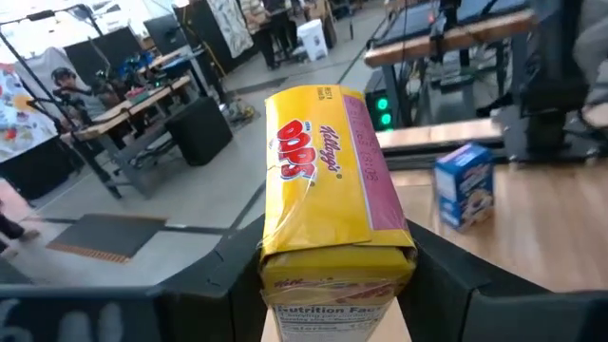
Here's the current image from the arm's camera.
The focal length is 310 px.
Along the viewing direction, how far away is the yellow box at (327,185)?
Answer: 0.09 meters
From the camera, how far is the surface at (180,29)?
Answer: 4.24 meters
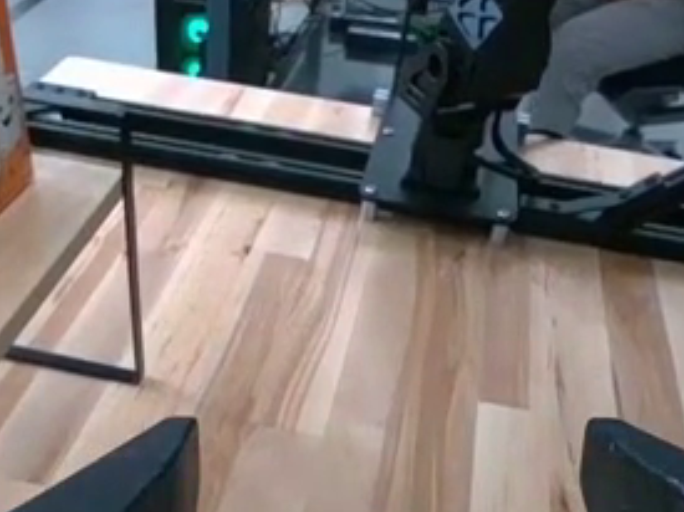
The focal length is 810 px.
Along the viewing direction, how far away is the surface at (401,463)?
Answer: 0.46 meters
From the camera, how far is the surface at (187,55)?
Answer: 2.30 meters
